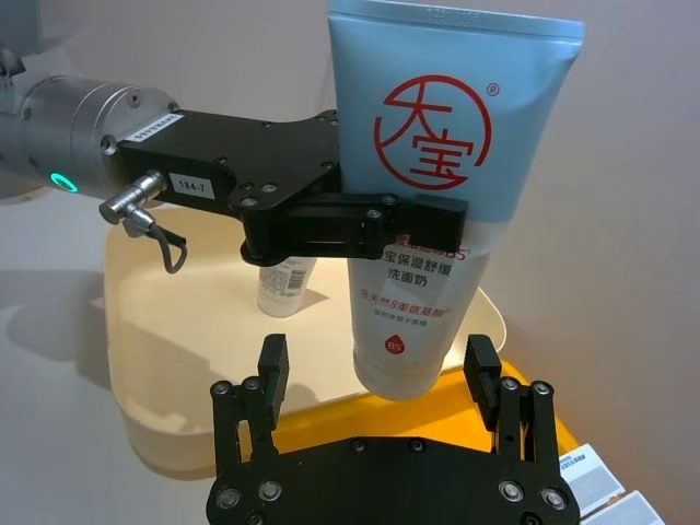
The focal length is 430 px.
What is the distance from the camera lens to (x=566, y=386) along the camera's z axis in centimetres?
37.1

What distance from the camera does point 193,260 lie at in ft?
1.567

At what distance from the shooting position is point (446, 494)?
4.18 inches

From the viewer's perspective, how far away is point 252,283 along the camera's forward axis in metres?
0.485

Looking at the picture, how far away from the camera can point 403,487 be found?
0.355 feet

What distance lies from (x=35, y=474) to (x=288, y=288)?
0.242 meters

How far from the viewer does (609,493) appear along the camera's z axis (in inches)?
10.86

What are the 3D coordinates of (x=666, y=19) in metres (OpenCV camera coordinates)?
(0.205, -0.159, 0.278)

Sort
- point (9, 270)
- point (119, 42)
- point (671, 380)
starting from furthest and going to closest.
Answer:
point (119, 42)
point (9, 270)
point (671, 380)

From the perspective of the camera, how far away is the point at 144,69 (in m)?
0.620

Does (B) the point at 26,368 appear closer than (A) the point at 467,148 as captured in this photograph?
No

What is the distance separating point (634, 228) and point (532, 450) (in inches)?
9.76

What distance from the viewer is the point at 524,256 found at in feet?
1.315

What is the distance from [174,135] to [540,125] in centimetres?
14.0

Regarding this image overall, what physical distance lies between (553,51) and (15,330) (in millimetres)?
458

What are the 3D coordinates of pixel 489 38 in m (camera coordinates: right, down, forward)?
(0.037, -0.061, 0.116)

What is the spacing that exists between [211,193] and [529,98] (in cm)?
11.7

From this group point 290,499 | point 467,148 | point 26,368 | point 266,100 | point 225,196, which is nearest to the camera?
point 290,499

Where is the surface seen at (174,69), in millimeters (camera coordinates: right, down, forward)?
(-264, -288, 635)

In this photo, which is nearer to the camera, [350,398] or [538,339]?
[350,398]

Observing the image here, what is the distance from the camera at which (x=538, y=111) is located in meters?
0.125

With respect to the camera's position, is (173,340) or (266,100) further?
(266,100)

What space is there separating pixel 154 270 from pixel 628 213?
439 millimetres
